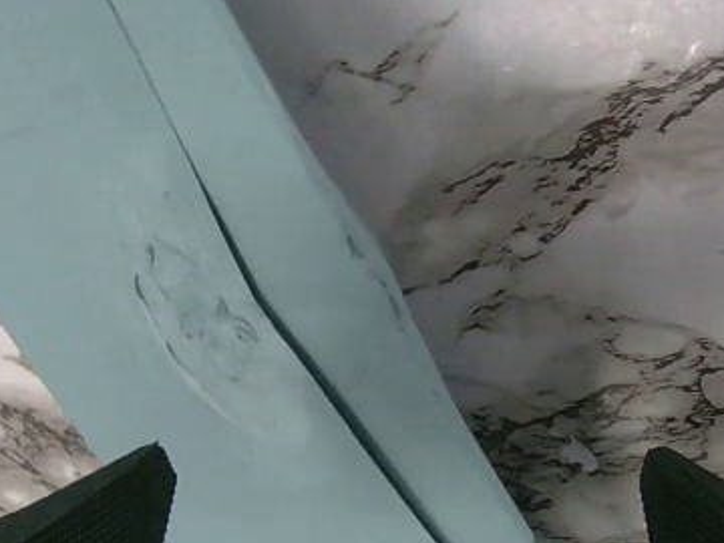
Identify whether the envelope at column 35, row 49 is left or right of the gripper in the image.
left
Estimate the camera's range to the envelope. In m, please.
0.166
